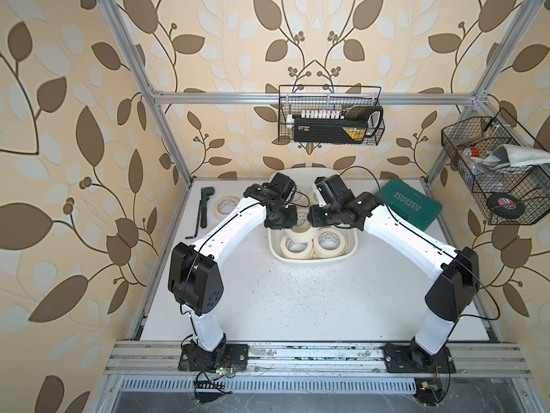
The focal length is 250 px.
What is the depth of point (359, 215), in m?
0.576
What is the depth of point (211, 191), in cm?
117.7
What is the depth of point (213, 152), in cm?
114.3
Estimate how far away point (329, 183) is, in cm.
63.1
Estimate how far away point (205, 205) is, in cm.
113.2
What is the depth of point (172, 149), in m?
1.109
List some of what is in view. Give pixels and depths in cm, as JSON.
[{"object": "aluminium base rail", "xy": [139, 356], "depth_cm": 76.9}, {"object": "black yellow box", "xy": [355, 126], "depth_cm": 85.5}, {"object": "green pipe wrench", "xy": [206, 191], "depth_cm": 116.8}]
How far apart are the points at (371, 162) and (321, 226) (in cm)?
59.9
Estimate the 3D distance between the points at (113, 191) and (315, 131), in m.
0.664
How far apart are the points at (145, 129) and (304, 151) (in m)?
0.635
